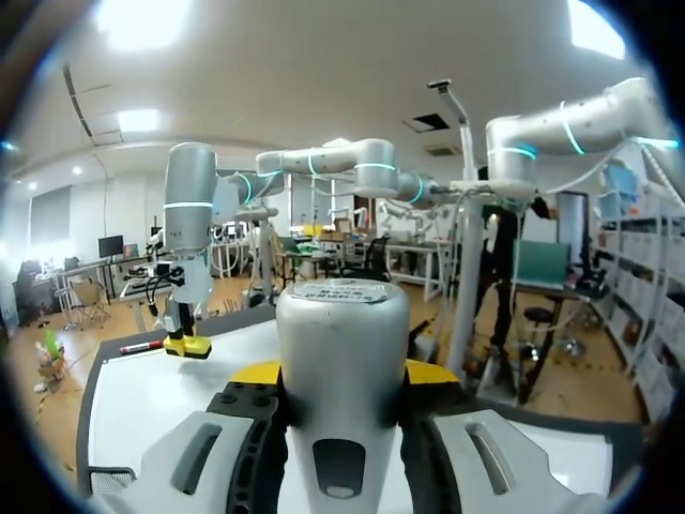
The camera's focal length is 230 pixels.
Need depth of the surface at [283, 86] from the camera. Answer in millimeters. 1833 mm.
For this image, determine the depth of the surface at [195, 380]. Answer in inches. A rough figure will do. 13 in.
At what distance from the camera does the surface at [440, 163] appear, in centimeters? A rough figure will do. 422 cm.
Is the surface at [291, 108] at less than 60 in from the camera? No.
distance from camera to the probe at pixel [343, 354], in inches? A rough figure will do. 3 in.
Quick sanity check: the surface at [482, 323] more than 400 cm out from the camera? No.
